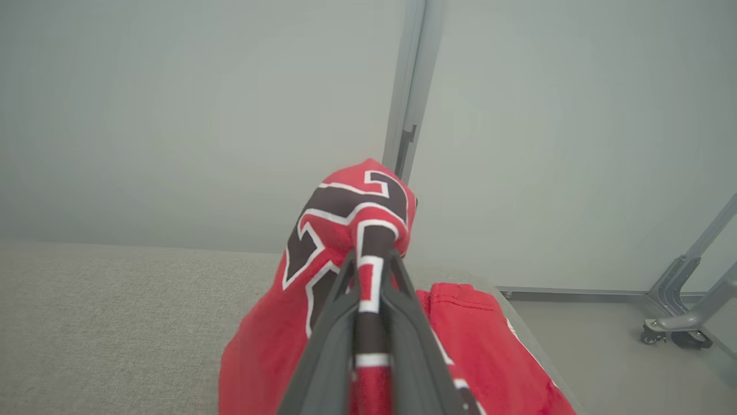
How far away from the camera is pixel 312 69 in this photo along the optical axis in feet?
1.675

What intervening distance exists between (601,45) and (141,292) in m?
0.833

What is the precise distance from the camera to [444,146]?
1.992ft

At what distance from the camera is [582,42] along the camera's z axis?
20.22 inches

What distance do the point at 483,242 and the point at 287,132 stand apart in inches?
22.13

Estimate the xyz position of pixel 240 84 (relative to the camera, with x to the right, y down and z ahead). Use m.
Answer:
(-0.233, -0.268, 0.512)

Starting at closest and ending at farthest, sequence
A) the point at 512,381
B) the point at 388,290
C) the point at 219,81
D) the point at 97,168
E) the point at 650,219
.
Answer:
the point at 388,290
the point at 512,381
the point at 219,81
the point at 97,168
the point at 650,219

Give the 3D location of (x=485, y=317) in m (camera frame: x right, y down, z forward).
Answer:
(0.104, 0.076, 0.249)

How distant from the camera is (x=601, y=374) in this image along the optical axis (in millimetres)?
731

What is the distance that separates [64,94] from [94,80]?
68mm

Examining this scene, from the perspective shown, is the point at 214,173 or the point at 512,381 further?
the point at 214,173

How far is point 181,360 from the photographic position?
235 mm

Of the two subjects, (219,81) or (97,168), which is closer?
(219,81)

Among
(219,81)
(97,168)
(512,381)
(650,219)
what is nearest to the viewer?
(512,381)

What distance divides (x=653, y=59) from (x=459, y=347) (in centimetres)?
73.3

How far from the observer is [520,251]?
0.785 m

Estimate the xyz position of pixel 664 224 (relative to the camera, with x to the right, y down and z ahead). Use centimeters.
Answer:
(83.9, -2.0, 76.7)

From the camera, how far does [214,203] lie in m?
0.633

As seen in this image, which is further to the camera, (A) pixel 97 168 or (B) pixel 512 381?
(A) pixel 97 168

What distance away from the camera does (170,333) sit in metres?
0.255

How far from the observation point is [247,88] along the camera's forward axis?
1.698 ft

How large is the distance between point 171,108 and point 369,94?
0.372 meters

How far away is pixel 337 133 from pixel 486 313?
1.491 feet
